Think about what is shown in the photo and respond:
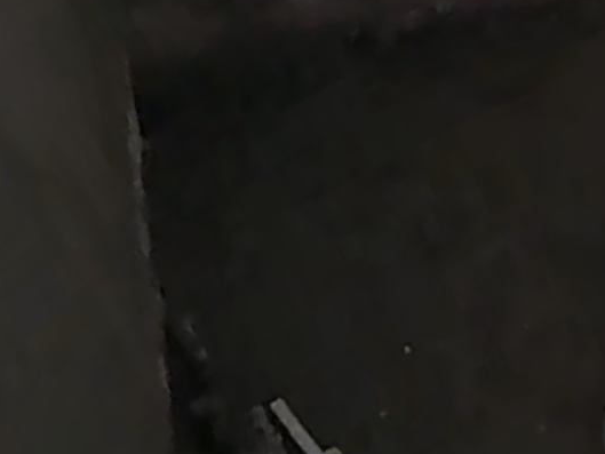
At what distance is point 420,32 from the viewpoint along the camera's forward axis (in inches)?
48.18

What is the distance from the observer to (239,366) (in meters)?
0.96

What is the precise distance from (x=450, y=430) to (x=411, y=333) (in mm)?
114

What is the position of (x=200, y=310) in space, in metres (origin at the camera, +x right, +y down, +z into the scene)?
(-0.113, 0.093, 1.012)

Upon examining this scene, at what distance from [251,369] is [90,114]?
0.32 metres

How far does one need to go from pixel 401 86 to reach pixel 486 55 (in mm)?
127

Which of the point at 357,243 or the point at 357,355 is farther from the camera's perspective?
the point at 357,243

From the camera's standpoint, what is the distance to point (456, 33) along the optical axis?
48.25 inches

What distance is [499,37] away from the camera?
4.015ft

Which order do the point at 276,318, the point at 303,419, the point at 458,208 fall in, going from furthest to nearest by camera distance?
the point at 458,208, the point at 276,318, the point at 303,419

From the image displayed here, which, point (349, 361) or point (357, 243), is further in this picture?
point (357, 243)

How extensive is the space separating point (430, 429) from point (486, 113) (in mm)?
436

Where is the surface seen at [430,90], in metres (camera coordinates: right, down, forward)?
(0.172, -0.182, 1.203)

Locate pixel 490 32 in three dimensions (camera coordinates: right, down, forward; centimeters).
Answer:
(25.7, -26.6, 122.6)

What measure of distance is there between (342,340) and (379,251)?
13.8 cm

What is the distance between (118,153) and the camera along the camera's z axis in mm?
956

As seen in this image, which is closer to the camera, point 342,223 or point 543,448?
point 543,448

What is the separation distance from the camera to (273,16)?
44.81 inches

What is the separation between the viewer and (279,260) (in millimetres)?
1071

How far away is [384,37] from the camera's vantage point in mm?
1217

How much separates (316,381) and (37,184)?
359mm

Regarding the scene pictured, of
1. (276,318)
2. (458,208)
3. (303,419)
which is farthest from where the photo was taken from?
(458,208)

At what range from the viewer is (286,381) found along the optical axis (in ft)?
3.15
